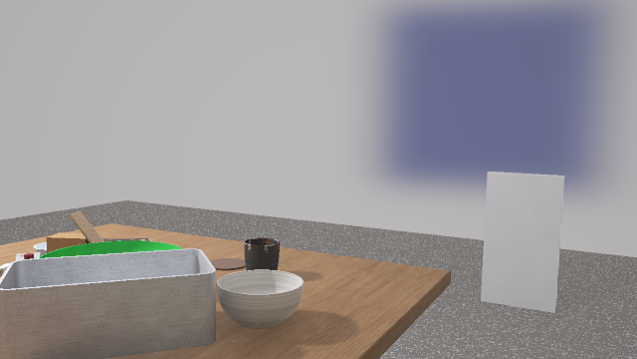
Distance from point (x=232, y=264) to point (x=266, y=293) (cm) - 27.6 centimeters
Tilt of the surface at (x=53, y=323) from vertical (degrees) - 0°
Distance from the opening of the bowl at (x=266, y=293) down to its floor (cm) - 5.9 centimeters
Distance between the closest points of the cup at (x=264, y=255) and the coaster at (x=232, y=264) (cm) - 3.6 centimeters
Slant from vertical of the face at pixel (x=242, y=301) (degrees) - 5°
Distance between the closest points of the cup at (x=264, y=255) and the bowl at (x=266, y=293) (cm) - 15.2 centimeters
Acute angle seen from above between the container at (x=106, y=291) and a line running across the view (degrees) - 21°
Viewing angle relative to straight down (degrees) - 84°
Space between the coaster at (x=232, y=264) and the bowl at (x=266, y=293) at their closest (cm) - 23.7 centimeters
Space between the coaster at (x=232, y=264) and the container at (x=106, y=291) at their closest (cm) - 23.2 centimeters
